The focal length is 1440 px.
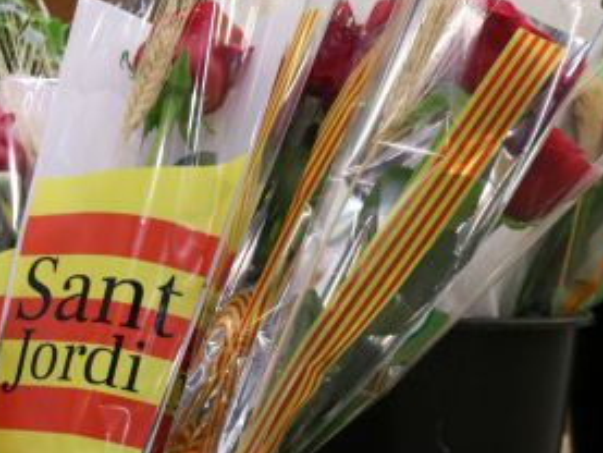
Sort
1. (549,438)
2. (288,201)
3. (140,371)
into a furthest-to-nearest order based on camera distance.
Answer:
1. (549,438)
2. (288,201)
3. (140,371)

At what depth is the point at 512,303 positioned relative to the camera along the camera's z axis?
3.64ft

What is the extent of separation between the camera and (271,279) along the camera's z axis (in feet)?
2.28

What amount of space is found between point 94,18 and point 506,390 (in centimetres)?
48

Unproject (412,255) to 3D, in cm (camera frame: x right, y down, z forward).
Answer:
(5, 1, 68)

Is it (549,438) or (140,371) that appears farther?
(549,438)

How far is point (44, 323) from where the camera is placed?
640mm

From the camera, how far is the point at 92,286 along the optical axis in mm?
634

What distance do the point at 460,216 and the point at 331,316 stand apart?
0.08m

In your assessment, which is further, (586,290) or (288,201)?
(586,290)

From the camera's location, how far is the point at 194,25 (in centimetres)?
70

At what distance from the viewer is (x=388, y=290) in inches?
26.6

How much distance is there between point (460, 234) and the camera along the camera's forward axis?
2.31 ft

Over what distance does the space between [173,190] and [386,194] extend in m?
0.11

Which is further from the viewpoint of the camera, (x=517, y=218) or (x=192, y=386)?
(x=517, y=218)

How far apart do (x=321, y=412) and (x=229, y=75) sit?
0.56 ft

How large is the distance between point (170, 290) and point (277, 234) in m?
0.12

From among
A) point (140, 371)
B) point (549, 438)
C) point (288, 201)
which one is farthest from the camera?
point (549, 438)

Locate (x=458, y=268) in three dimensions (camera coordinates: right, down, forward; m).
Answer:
(0.08, 0.02, 0.71)

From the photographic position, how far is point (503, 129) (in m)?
0.68

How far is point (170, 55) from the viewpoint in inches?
27.1

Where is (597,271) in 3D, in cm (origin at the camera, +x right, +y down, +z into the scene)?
(24, 4, 115)

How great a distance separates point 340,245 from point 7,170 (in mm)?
182
